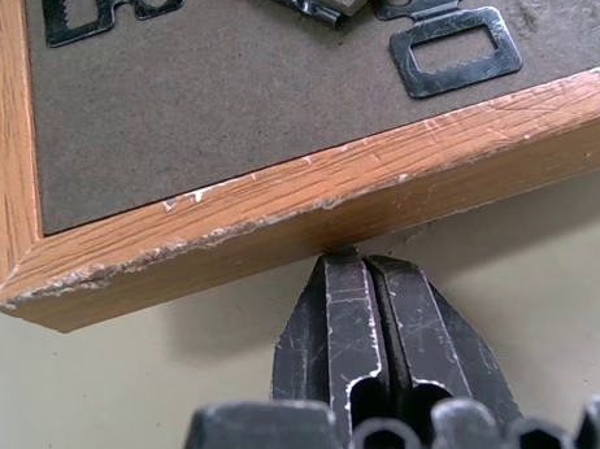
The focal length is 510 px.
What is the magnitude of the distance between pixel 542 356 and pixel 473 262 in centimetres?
2.3

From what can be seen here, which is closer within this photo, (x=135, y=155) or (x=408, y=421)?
(x=408, y=421)

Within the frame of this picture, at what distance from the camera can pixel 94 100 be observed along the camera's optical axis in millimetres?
98

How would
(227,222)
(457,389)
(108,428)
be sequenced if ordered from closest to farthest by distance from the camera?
(457,389) → (227,222) → (108,428)

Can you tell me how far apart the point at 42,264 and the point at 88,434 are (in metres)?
0.044

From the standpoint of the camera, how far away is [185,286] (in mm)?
91

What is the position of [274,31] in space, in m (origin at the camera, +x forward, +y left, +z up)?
(0.098, 0.005, 0.036)

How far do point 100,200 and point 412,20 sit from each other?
2.46 inches

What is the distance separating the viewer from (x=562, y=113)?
0.079 meters

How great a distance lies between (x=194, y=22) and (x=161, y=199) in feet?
0.128

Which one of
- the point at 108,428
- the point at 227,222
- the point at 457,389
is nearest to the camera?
the point at 457,389

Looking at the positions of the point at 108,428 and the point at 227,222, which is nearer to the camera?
the point at 227,222

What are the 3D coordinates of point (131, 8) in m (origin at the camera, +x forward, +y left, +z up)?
(0.107, 0.034, 0.043)

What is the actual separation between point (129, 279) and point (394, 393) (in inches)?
1.79

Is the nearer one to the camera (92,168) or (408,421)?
(408,421)

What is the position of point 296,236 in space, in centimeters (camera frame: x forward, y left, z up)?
(8.5, 0.0, -0.2)

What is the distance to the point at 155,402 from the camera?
0.106 m

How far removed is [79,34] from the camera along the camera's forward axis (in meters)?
0.106

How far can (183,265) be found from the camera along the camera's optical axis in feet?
0.276

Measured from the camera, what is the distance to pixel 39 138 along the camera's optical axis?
0.095m

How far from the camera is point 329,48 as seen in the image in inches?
3.69

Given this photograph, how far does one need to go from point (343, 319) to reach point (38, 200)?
0.055 metres

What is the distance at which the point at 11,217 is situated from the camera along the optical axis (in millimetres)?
88
